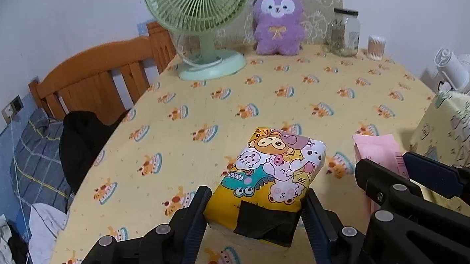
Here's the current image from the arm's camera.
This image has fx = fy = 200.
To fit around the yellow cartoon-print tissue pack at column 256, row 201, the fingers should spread 4.4 cm.
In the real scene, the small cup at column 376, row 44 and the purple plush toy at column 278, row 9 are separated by 29.8 cm, point to point.
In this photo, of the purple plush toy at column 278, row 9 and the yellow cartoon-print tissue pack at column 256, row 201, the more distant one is the purple plush toy.
